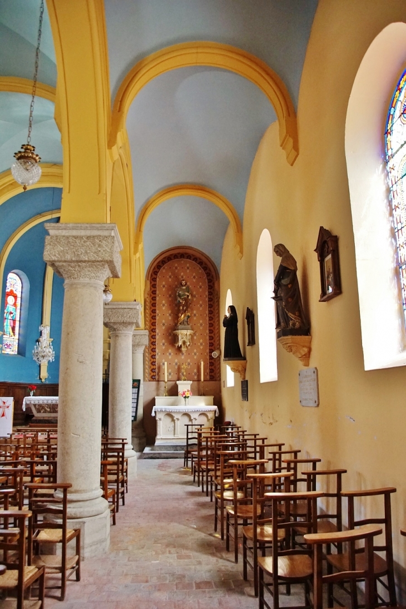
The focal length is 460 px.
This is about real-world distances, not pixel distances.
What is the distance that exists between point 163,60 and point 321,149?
9.30 feet

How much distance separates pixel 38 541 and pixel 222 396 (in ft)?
37.7

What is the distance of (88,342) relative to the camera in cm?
512

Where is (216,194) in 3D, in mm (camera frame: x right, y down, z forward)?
(326, -2747, 11508)

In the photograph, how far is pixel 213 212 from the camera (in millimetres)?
13617

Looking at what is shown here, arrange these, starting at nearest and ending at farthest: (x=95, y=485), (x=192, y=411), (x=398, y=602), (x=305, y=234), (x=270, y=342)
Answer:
(x=398, y=602), (x=95, y=485), (x=305, y=234), (x=270, y=342), (x=192, y=411)

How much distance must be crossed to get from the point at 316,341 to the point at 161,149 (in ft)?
19.9

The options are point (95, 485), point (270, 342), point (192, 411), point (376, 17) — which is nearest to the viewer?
point (376, 17)

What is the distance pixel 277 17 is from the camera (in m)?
6.21

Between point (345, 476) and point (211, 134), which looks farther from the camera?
point (211, 134)

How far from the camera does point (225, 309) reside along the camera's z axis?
48.6 ft

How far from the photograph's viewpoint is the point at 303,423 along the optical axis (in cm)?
624

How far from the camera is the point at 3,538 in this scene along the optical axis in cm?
373

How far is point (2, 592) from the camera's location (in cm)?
359

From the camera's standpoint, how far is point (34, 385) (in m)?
14.4

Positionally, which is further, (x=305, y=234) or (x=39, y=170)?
(x=305, y=234)

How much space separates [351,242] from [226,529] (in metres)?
3.24

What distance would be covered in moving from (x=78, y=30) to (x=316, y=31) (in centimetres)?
295

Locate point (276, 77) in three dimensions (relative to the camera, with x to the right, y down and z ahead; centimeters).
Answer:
(108, -336, 682)

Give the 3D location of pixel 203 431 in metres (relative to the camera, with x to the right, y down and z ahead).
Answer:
(0.01, 2.52, 9.16)

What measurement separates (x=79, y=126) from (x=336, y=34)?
312 centimetres

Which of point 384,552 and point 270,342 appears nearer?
point 384,552

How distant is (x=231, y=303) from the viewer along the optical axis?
541 inches
